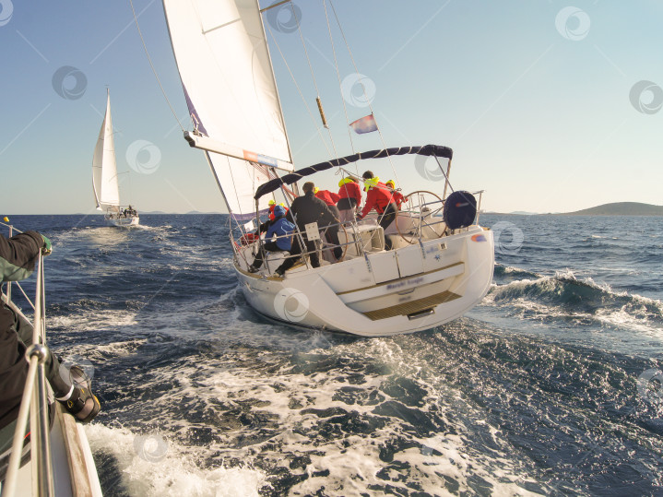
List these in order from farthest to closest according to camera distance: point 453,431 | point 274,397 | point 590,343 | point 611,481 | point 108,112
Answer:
point 108,112 → point 590,343 → point 274,397 → point 453,431 → point 611,481

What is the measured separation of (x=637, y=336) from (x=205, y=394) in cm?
623

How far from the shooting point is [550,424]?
125 inches

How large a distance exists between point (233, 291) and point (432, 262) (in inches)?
254

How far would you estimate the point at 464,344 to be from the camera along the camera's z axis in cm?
511

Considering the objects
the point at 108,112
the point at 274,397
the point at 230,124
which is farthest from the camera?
the point at 108,112

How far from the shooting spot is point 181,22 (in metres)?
7.86

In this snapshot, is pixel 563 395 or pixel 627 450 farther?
pixel 563 395

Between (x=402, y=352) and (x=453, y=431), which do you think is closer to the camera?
(x=453, y=431)

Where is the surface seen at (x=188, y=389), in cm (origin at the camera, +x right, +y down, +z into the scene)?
(-167, 165, 417)

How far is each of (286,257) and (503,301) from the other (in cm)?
531

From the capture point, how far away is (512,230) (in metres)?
40.4

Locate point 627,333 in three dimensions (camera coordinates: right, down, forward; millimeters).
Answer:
(4634, 1329, 5322)

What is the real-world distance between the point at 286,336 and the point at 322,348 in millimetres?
907

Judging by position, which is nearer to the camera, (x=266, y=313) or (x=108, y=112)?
(x=266, y=313)

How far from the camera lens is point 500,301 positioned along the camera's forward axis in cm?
778

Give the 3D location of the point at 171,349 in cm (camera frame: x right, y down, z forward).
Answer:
(-249, 157, 555)

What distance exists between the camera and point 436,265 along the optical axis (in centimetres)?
517

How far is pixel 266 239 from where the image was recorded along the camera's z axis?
5.50 meters

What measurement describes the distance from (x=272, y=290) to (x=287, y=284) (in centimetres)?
53

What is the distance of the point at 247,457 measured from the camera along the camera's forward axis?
9.51 feet

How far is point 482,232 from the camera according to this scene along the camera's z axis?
521cm

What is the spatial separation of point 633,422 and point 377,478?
2.44 m
